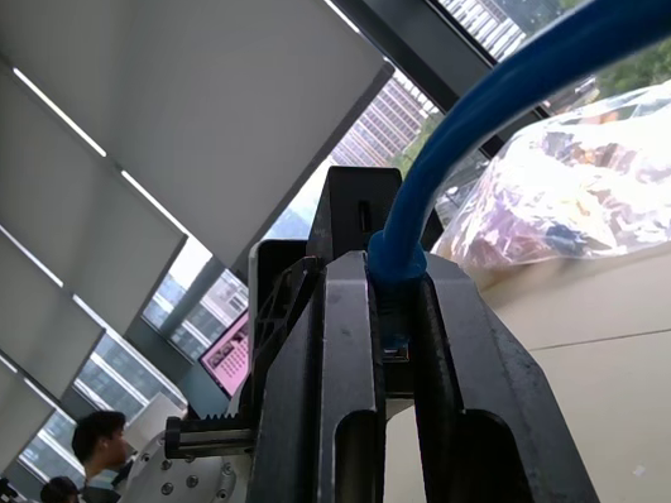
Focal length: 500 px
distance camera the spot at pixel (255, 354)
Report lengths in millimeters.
Approx. 189 millimeters.
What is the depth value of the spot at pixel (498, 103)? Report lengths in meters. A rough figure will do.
Approx. 0.06 meters.
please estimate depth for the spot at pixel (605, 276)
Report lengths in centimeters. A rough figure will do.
Approx. 43 centimeters.
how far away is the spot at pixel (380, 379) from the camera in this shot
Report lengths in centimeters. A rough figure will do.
Approx. 6 centimeters.
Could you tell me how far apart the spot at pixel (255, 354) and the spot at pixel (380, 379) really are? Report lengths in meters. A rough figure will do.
Approx. 0.13 meters.
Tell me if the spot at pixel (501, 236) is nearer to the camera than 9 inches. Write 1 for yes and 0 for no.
0
